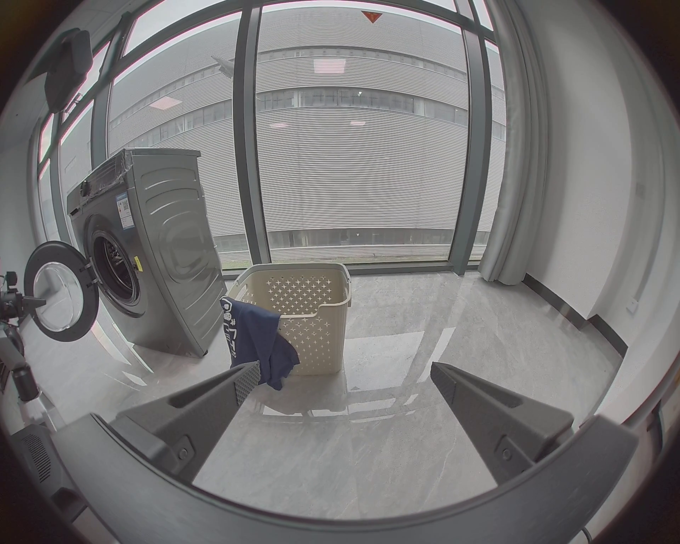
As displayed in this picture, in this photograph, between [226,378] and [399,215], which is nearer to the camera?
[226,378]

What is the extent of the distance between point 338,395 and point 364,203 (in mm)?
1078

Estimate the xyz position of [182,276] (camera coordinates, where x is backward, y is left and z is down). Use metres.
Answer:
(-0.570, 0.606, 0.020)

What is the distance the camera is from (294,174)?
103.1 centimetres

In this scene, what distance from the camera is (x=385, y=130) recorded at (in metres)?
0.946

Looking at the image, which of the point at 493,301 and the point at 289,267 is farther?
the point at 493,301

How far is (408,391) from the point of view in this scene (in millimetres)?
571

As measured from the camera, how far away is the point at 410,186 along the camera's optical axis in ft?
3.716

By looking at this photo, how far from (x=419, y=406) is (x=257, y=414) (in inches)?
21.76

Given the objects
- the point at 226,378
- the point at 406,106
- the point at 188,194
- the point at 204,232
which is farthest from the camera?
the point at 406,106

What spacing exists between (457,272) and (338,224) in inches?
40.02

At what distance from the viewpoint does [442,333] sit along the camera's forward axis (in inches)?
32.08

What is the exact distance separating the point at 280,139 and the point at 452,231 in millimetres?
1400

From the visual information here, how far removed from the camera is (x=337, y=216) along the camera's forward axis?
119.7 cm

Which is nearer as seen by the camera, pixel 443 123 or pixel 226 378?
pixel 226 378

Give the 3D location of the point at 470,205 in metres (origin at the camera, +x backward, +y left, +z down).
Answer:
(-1.100, -0.926, -0.470)

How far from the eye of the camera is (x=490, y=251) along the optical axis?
1134 millimetres

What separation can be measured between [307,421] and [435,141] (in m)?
1.619

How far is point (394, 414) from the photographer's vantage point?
19.69 inches

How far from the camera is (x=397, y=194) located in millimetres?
1153

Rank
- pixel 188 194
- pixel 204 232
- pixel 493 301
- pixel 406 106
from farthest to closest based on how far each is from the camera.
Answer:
pixel 493 301, pixel 406 106, pixel 204 232, pixel 188 194

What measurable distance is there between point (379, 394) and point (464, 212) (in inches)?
51.93

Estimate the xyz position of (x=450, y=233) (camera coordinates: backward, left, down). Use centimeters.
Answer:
(-133.0, -88.2, -30.2)
